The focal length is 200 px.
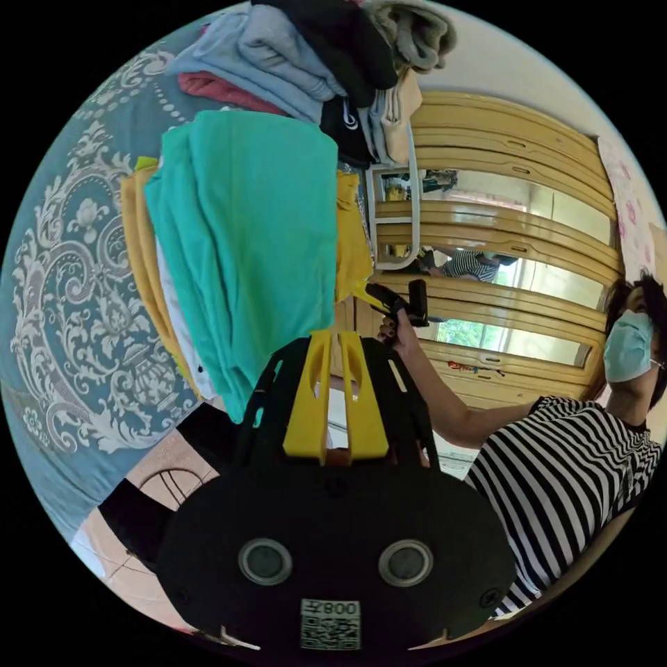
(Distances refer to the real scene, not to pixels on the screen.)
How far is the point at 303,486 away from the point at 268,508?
1.2cm

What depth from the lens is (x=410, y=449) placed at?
0.198ft

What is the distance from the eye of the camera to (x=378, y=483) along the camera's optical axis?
0.156 feet

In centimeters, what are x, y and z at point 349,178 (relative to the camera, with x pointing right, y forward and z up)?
(2.8, 34.7, 35.9)

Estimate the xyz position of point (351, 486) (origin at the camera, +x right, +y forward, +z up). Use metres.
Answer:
(0.004, 0.047, -0.042)

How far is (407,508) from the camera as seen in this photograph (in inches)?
1.59

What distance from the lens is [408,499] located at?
43 mm

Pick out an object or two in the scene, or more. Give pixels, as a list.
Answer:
- striped shirt (563,479)
- folded teal garment (244,244)
- yellow wardrobe (513,208)

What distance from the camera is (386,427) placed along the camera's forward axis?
0.224 ft

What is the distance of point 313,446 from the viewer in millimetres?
63

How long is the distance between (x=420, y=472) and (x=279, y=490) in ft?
0.141

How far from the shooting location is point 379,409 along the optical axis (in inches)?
2.96

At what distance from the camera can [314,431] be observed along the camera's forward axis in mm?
67
